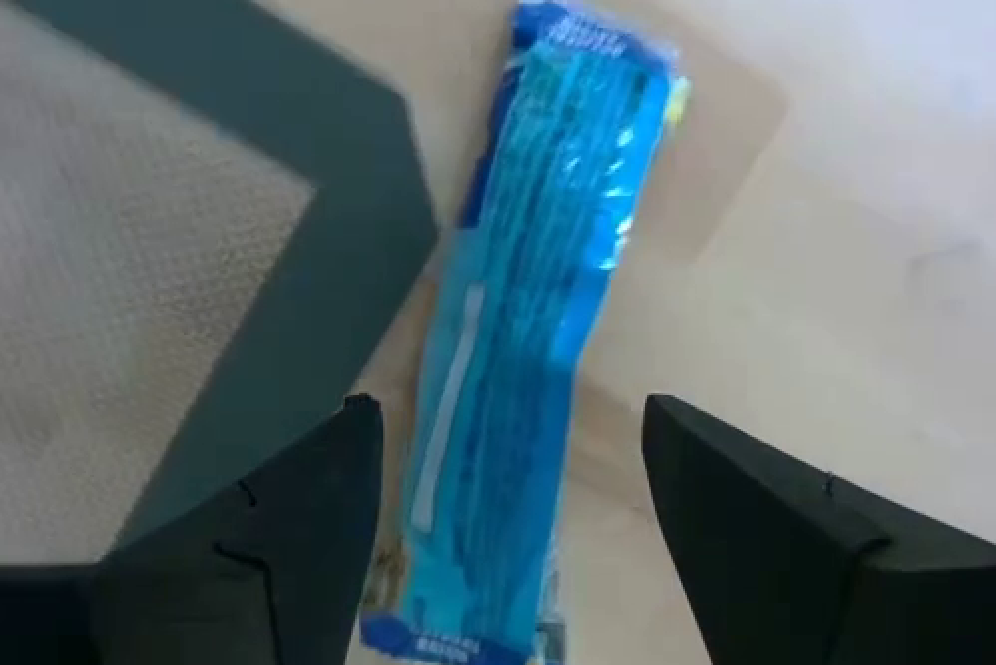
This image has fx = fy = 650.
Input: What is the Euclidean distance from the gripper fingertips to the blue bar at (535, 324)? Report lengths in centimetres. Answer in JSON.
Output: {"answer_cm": 1.8}
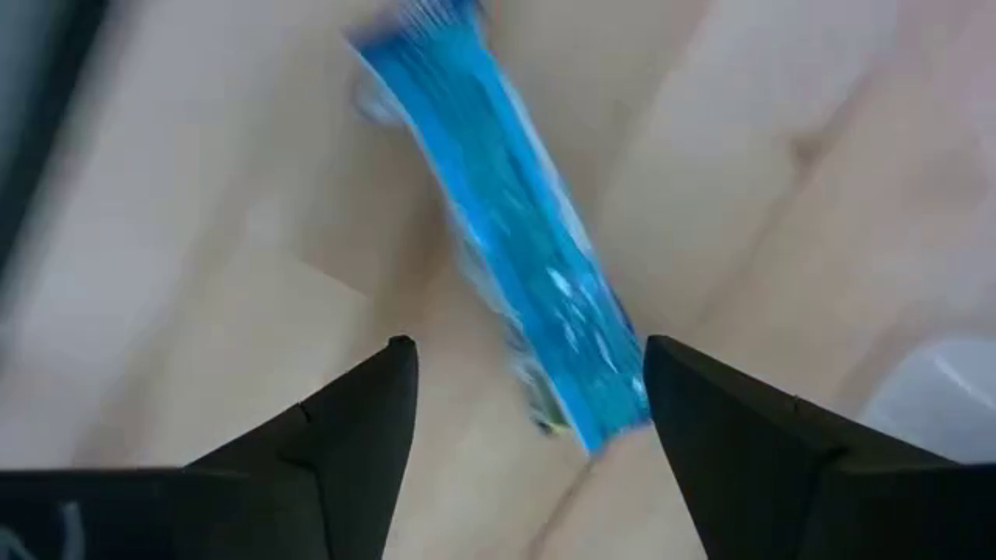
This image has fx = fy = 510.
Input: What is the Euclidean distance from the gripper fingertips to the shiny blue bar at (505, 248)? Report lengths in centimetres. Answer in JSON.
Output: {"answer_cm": 2.7}
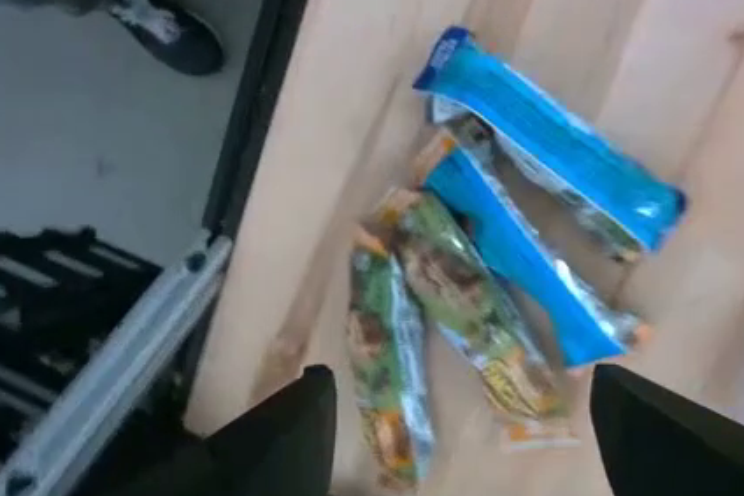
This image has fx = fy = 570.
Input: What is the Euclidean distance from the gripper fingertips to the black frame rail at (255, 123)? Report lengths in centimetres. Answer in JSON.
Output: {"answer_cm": 21.4}
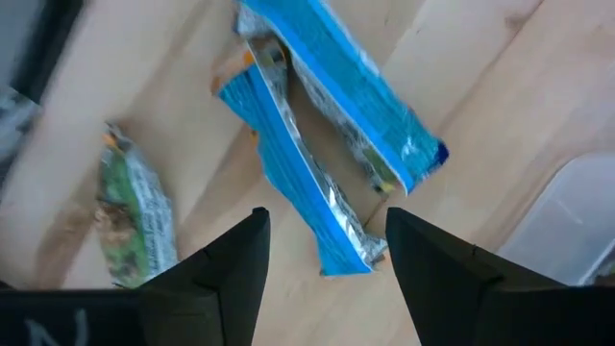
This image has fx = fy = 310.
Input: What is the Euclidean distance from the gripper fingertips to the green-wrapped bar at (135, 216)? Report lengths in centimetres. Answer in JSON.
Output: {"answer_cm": 10.6}
